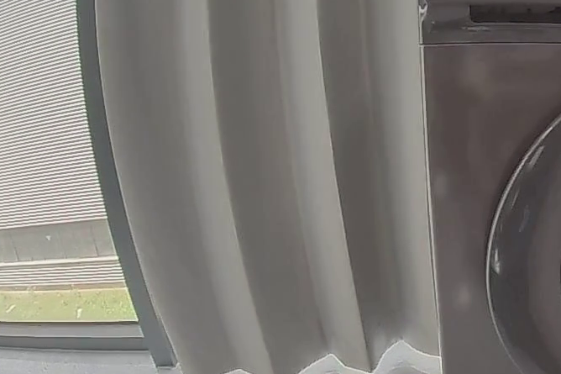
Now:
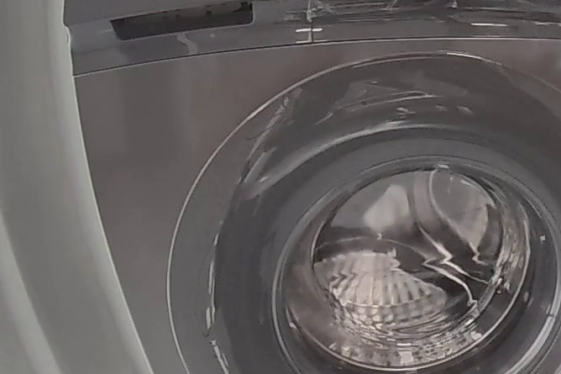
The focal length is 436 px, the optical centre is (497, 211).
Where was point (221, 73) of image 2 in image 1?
[554, 60]
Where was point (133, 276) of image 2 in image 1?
[446, 216]
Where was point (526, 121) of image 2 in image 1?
out of view
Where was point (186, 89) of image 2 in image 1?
[525, 69]
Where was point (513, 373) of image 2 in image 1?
out of view
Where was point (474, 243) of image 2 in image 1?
out of view
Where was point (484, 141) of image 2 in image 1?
out of view
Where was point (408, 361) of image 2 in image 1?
out of view
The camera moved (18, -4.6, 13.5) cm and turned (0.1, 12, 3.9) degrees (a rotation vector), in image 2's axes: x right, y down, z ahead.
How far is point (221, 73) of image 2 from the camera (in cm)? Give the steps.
Same point in image 1: (554, 60)
Lens distortion: too large to triangulate
Depth by eye ≈ 30.9 cm
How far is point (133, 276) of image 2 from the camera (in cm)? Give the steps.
Same point in image 1: (446, 216)
Lens distortion: too large to triangulate
Depth by eye ≈ 32.8 cm
